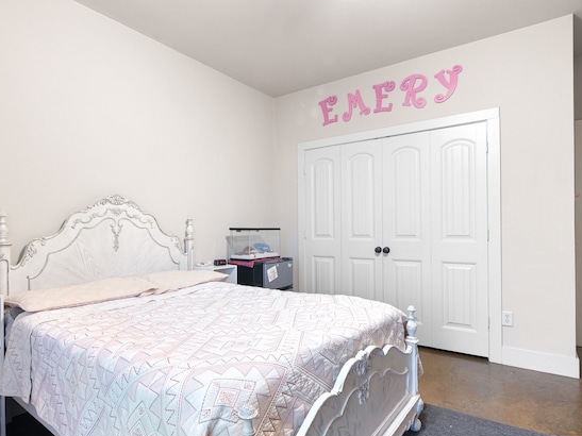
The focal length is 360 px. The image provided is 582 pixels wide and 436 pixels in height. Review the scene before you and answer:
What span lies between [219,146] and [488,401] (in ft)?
9.77

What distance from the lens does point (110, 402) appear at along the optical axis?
1.16 m

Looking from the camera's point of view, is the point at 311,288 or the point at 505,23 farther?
the point at 311,288

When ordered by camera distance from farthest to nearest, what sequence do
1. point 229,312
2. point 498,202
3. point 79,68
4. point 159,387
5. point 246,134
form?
point 246,134 → point 498,202 → point 79,68 → point 229,312 → point 159,387

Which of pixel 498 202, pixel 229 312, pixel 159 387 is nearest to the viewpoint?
pixel 159 387

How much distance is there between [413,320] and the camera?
1.99m

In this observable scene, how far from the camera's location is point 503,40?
116 inches

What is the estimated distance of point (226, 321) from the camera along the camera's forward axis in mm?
1655

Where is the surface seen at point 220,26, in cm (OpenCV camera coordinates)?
(-54, -147, 274)

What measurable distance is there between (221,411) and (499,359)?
2.81 metres

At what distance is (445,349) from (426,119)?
2.05m

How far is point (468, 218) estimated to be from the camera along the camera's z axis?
10.1 feet

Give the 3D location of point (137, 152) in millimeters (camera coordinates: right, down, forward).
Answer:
(-1200, -511, 2774)

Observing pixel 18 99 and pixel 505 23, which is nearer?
pixel 18 99

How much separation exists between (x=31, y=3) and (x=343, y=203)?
2890mm

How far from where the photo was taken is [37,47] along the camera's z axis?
2221 mm

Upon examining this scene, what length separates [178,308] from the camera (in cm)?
195

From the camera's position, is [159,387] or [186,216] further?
[186,216]

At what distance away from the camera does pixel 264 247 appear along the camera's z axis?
3.61 m

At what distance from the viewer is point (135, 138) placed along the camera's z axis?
2765mm

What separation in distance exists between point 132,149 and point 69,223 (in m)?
0.76

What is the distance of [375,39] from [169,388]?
2.97 m

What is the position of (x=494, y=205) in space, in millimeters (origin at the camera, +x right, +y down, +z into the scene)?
(1647, -98, 2960)
